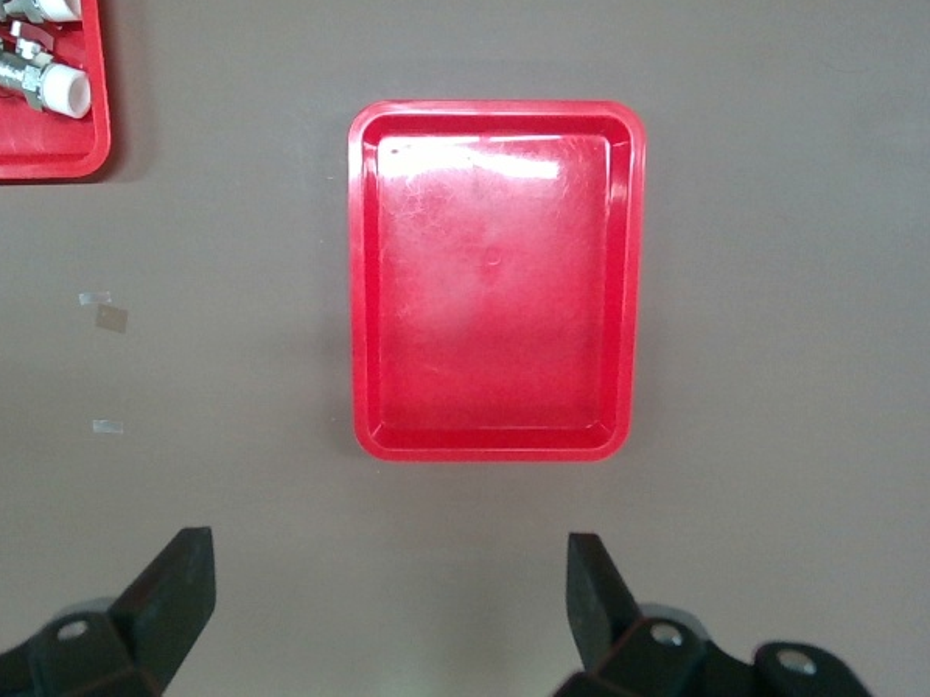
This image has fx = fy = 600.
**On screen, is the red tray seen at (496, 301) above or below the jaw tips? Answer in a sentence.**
The red tray seen at (496, 301) appears above the jaw tips in the shot.

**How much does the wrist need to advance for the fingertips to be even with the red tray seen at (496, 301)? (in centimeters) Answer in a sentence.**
For the fingertips to be even with the red tray seen at (496, 301), the arm must advance 42.7 centimeters.

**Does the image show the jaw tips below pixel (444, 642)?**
No.

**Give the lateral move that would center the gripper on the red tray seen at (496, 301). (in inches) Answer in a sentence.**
The side offset from the fingertips to the red tray seen at (496, 301) works out to 2.9 inches to the right.

